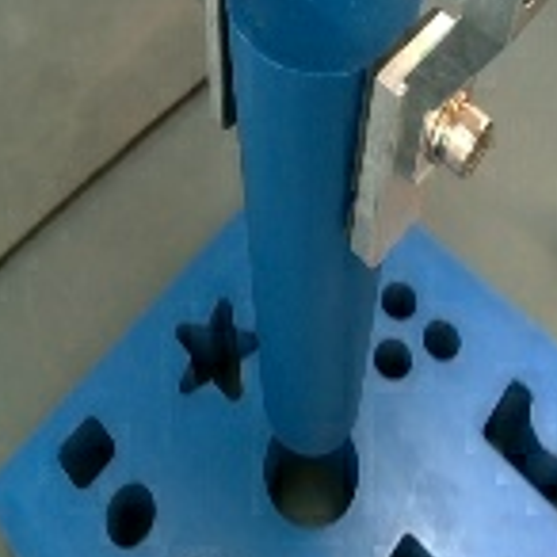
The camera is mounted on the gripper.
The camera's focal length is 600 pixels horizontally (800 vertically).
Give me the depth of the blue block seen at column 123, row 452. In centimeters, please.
I'd say 27.7 centimeters.
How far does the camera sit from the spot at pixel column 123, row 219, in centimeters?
Its depth is about 40.4 centimeters.
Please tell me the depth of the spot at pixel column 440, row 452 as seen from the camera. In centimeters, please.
I'd estimate 27.2 centimeters.
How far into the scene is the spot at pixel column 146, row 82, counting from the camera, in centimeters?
The depth is 43.2 centimeters.
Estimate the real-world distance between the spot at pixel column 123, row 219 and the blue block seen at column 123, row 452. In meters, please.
~0.159 meters
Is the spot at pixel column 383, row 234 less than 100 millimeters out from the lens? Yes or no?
No
